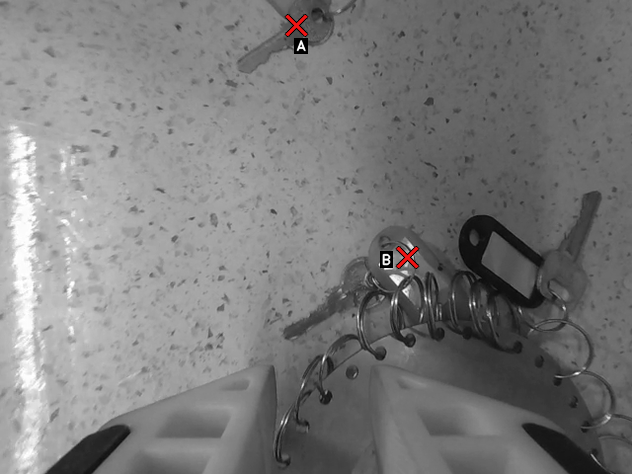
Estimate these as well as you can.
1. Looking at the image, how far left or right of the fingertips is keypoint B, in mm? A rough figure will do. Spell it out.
thirty millimetres right
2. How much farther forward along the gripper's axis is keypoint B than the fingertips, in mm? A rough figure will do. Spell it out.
fifty-four millimetres
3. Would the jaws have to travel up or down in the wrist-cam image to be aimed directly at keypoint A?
up
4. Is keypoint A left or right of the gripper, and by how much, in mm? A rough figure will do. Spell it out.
nine millimetres left
